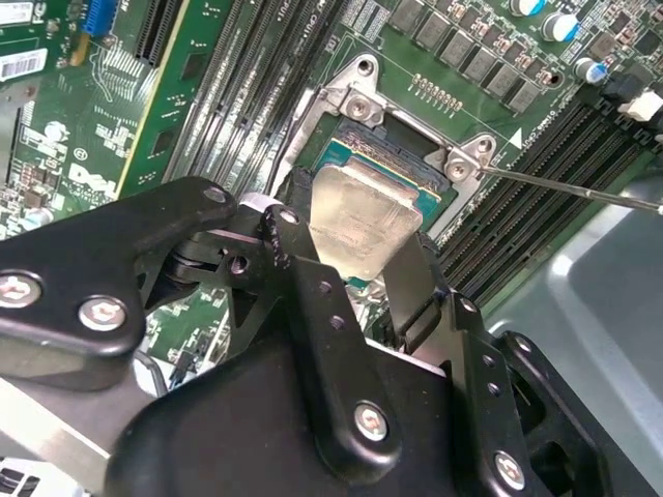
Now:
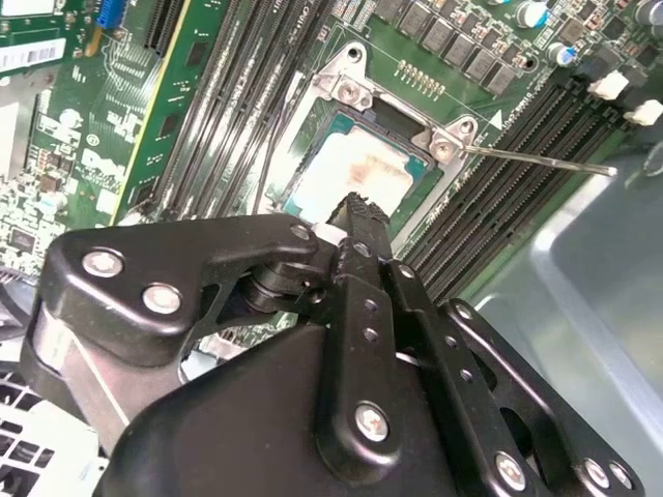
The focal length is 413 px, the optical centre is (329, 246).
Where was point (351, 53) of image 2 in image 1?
[362, 65]
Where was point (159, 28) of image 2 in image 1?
[151, 37]
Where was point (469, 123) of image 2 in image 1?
[487, 142]
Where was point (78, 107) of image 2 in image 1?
[64, 119]
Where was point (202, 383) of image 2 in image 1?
on the gripper
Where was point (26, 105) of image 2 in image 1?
[8, 116]
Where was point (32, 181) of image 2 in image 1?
[15, 196]
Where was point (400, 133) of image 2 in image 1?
[412, 151]
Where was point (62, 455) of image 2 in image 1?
[46, 483]
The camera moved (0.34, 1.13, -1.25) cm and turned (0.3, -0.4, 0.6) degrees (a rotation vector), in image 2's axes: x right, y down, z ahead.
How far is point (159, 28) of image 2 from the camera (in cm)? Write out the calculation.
Same point in image 1: (151, 37)
Lens distortion: small
Corrected for the turn = (151, 37) rotated by (-0.3, 0.4, -0.6) degrees = (153, 42)
Disparity in y = 42 - 28 = 14 px
Pixels from centre = 42 - 246 = -204 px
Depth = (focal length * move down - pixels from centre * move ahead) / disparity = (413 * 1.13 - (-204) * (-1.25)) / 14 = (466.69 - 255) / 14 = 211.69 / 14 = 15.1 cm
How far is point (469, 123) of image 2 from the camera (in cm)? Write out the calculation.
Same point in image 1: (487, 142)
Lens distortion: small
Corrected for the turn = (487, 142) rotated by (-0.3, 0.4, -0.6) degrees = (489, 142)
Disparity in x = 489 - 469 = 20 px
Pixels from centre = 489 - 329 = 160 px
Depth = (focal length * move right - pixels from centre * move ahead) / disparity = (413 * 0.34 - 160 * (-1.25)) / 20 = (140.42 - (-200)) / 20 = 340.42 / 20 = 17.0 cm
